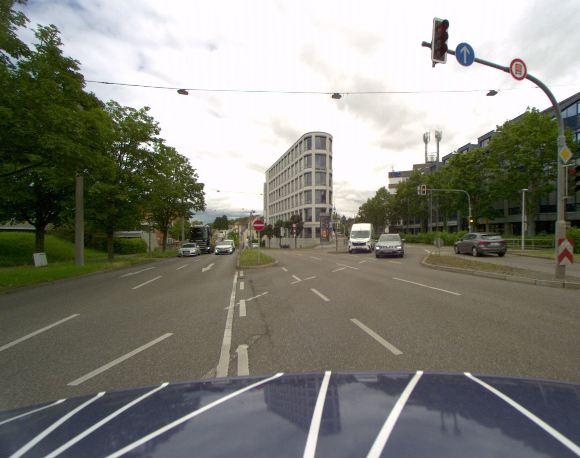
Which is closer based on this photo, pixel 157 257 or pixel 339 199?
pixel 157 257

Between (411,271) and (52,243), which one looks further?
(52,243)

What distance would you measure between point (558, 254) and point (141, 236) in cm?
4644

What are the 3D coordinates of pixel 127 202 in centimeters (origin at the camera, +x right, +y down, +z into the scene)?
(-1047, -171, 1982)

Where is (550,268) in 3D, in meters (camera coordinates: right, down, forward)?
(11.16, 1.68, 9.99)

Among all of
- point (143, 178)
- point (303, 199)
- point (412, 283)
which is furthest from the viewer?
point (303, 199)

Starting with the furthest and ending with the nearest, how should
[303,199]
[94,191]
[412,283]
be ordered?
1. [303,199]
2. [94,191]
3. [412,283]

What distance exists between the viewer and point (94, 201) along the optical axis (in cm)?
1933

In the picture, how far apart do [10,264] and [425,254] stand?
88.2ft

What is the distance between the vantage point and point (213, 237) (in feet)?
131

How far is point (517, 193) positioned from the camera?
2580 cm

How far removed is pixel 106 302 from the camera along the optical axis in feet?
26.7

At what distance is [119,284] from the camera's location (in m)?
11.4

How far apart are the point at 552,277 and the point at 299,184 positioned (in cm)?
5004

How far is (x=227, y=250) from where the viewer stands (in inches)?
1197

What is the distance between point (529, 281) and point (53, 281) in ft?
55.6

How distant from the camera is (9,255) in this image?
21.7 meters

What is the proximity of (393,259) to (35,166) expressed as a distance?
17.5 metres

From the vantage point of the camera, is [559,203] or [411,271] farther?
[559,203]

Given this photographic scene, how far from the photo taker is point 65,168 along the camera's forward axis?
1026 centimetres

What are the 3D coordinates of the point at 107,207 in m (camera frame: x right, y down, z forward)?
(-10.62, -1.26, 18.09)

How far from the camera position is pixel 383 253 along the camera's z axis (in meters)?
17.8

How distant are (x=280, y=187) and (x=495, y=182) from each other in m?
49.2
